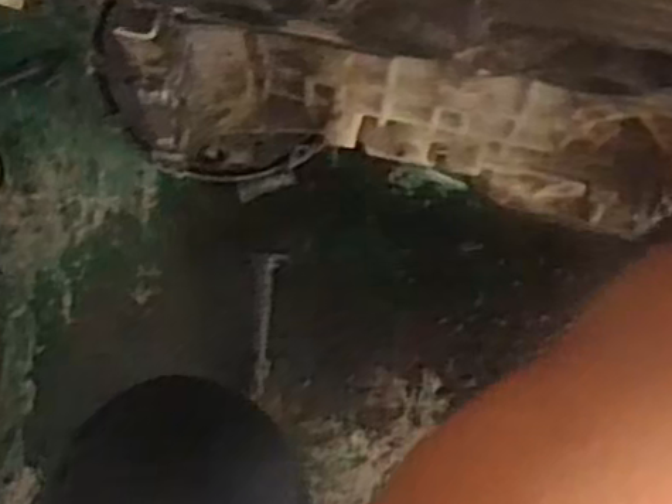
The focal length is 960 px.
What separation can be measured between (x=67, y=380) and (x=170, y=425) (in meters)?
0.395

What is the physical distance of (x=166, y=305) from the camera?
2.816ft

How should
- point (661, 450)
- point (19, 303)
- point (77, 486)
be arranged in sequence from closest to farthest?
point (661, 450) → point (77, 486) → point (19, 303)

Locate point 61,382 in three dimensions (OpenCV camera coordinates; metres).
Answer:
(-0.242, 0.115, 0.838)

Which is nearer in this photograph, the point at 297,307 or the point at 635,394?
the point at 635,394

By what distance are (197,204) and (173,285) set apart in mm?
76

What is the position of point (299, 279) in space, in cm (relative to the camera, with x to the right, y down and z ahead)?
(-3.4, 2.5, 86.8)

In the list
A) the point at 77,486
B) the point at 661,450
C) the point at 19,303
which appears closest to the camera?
the point at 661,450

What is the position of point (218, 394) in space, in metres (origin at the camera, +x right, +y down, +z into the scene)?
(-0.061, 0.074, 0.500)

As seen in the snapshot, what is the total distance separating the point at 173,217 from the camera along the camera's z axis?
865 mm

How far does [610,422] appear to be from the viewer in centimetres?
20.1

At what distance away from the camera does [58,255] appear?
2.796 feet

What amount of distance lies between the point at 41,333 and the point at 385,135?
36.9 centimetres

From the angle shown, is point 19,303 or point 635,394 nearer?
point 635,394

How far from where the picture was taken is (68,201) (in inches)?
34.37

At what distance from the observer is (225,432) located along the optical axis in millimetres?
503

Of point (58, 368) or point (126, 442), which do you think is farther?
point (58, 368)

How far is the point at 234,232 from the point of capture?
0.864 m

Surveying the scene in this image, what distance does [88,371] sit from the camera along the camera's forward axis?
2.766 feet

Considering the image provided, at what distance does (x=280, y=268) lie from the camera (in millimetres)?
850

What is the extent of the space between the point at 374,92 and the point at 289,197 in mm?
236

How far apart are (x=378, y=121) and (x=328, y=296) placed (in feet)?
0.780

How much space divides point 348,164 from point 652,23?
1.743 ft
